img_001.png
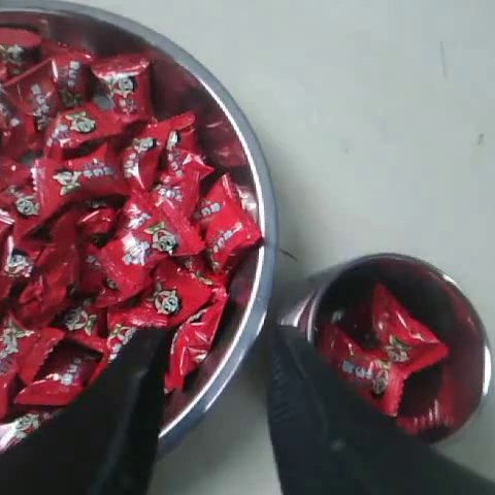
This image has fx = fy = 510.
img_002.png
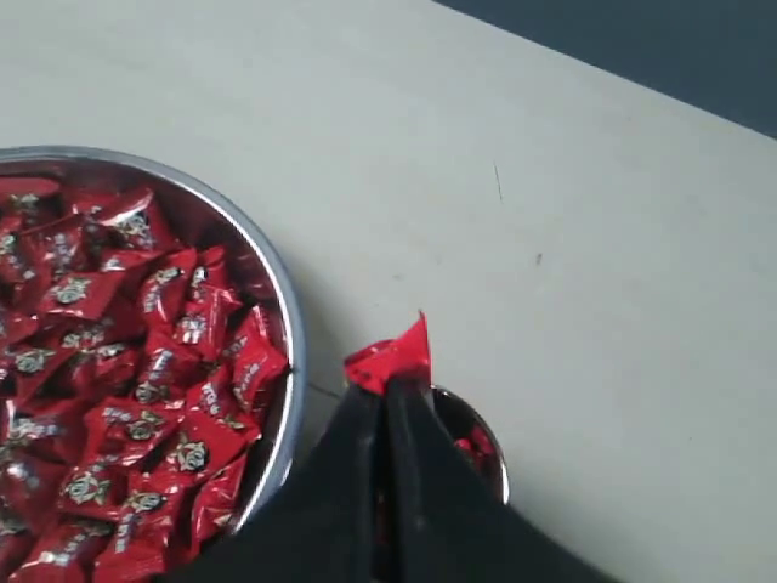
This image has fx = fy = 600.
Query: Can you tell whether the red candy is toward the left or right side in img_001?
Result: left
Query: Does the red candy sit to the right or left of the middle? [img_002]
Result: left
